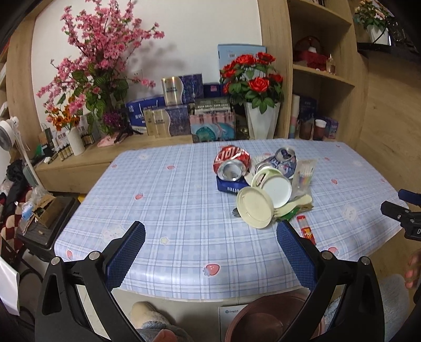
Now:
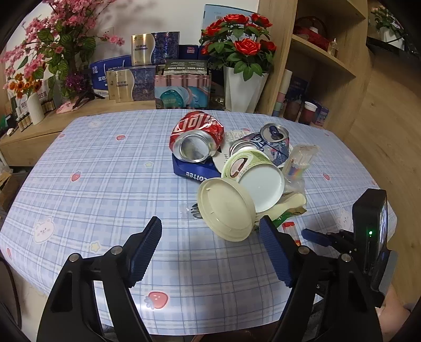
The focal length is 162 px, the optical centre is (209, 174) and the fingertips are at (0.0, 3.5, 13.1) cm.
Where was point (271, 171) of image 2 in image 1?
[281, 180]
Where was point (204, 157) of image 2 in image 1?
[238, 176]
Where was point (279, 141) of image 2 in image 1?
[288, 159]
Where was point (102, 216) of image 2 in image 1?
[168, 220]
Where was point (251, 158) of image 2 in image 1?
[268, 173]
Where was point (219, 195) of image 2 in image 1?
[250, 199]
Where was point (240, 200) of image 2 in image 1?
[264, 201]
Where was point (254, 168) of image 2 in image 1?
[270, 178]
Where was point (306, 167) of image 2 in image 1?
[311, 176]
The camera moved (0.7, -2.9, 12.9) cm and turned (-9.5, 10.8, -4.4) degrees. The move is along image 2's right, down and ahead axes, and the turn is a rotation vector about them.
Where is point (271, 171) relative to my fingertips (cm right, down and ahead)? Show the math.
Same point in image 1: (281, 180)
Lens distortion: too large to triangulate
Depth by eye ≈ 20.3 cm
Right of the camera ≈ 8.1 cm
Down from the camera ≈ -0.5 cm
From the fingertips = (right, down, depth) − fingertips = (8.1, -0.5, 20.3) − (0.0, 3.5, 13.1) = (8.1, -4.0, 7.2) cm
Between the fingers? no
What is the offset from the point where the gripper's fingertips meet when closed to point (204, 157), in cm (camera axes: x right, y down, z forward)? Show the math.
Same point in image 1: (238, 176)
Lens distortion: small
Corrected for the turn = (238, 176) rotated by (9.5, -10.8, 4.4) degrees = (208, 150)
Parallax in y = 150 − 157 = -7 px, too small to triangulate
Depth by eye ≈ 25.2 cm
Right of the camera ≈ -0.8 cm
Down from the camera ≈ -2.8 cm
From the fingertips = (right, down, depth) − fingertips = (-0.8, -2.8, 25.2) − (0.0, 3.5, 13.1) = (-0.8, -6.3, 12.1) cm
Between the fingers? no
